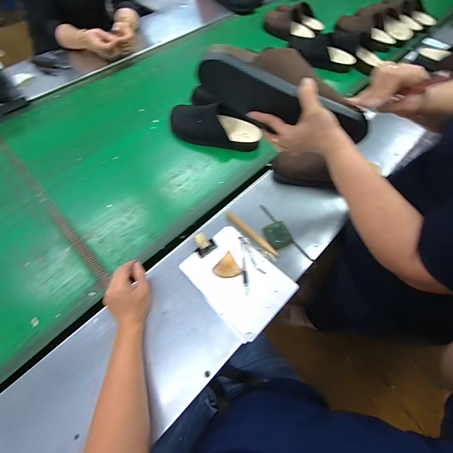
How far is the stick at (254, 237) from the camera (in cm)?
57.5
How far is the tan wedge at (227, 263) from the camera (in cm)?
52.3
